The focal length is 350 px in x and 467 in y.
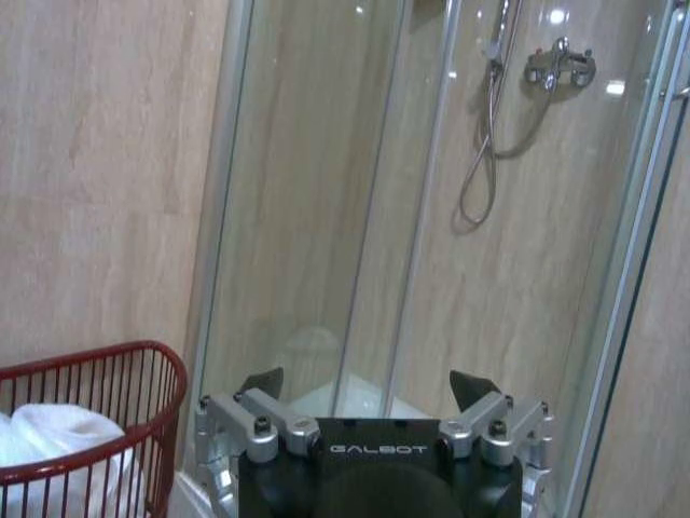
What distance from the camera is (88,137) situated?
1.821 feet

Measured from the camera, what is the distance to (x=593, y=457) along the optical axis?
810 mm

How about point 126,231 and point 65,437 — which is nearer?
point 65,437

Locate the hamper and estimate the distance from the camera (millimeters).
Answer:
(162, 378), 740 millimeters

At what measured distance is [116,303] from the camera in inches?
25.11

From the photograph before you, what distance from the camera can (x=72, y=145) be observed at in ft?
1.771

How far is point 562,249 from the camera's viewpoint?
1.112 m

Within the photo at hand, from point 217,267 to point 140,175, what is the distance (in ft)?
0.660

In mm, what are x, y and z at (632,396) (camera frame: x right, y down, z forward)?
(826, 291, 1017)

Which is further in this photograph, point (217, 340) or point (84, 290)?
point (217, 340)

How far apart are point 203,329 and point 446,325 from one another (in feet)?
2.794

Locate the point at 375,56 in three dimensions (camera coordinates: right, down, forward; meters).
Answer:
(0.047, -0.264, 0.602)

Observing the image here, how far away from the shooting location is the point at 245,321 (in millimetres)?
737

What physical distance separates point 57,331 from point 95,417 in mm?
120

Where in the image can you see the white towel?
(54, 431)

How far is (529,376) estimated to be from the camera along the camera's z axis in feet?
3.775

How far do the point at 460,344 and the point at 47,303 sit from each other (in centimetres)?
113.4

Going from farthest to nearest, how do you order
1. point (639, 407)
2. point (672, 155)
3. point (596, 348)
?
point (639, 407) > point (596, 348) > point (672, 155)

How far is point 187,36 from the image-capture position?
25.44 inches
